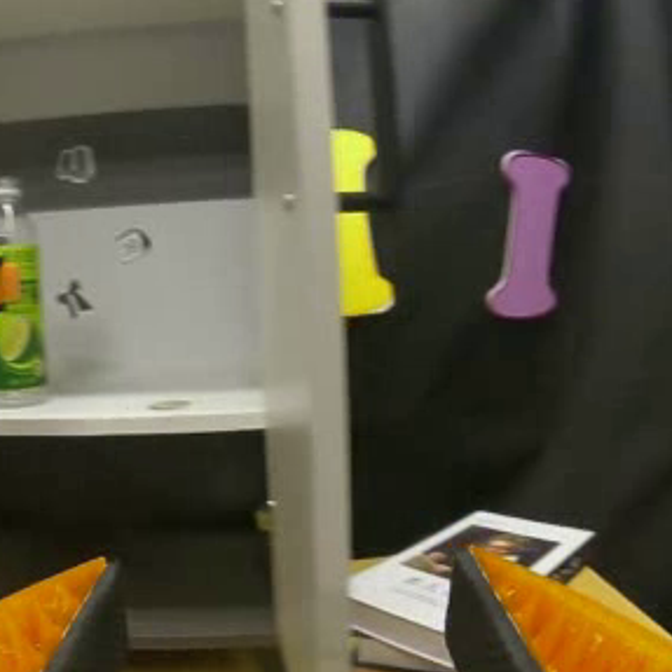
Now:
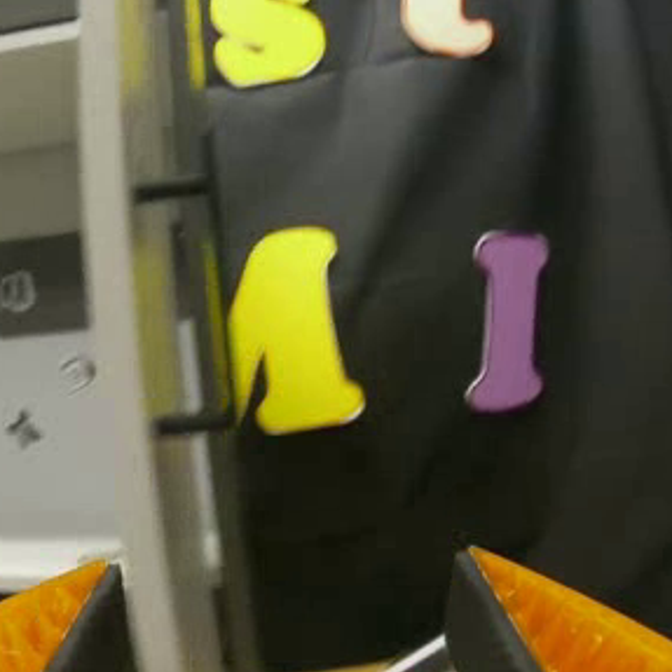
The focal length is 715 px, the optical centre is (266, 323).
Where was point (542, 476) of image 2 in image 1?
[551, 388]
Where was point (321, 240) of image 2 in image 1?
[362, 143]
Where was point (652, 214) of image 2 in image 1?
[665, 149]
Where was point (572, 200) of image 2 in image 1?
[593, 128]
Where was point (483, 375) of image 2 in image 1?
[502, 284]
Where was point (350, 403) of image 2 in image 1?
[381, 298]
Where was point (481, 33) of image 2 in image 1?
out of view
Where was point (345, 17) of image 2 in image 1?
out of view
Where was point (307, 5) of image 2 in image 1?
out of view
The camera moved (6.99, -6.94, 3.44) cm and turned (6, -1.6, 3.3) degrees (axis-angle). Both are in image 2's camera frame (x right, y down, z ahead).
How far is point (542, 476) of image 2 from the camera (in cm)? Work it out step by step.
Match in image 1: (551, 388)
Lens distortion: too large to triangulate
Depth ≈ 101.4 cm
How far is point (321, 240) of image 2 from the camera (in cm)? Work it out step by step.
Match in image 1: (362, 143)
Lens distortion: too large to triangulate
Depth ≈ 98.6 cm
